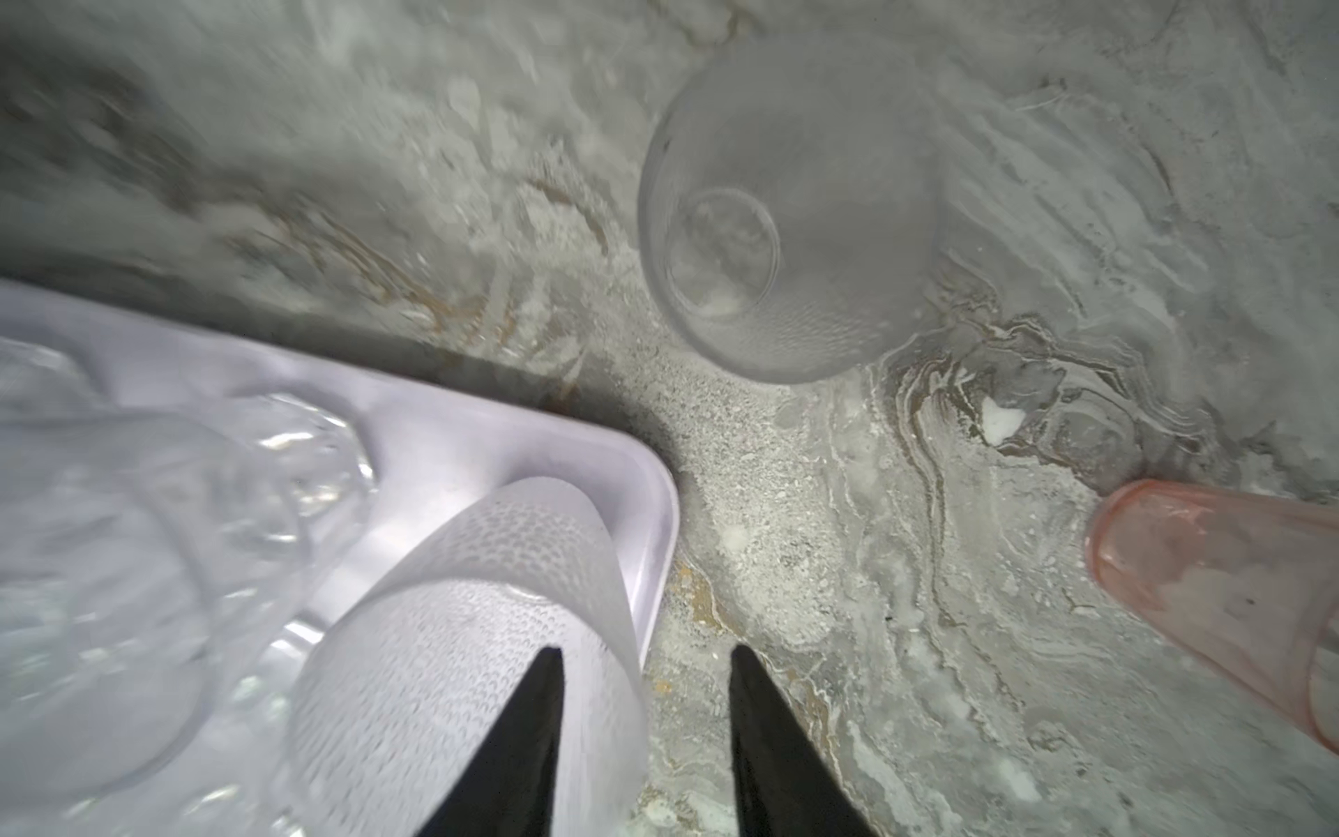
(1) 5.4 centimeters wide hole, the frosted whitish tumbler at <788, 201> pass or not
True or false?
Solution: False
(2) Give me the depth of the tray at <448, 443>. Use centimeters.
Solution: 18.7 centimeters
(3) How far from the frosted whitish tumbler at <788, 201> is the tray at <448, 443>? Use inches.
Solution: 6.4 inches
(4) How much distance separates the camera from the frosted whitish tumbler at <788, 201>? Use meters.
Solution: 0.188 meters
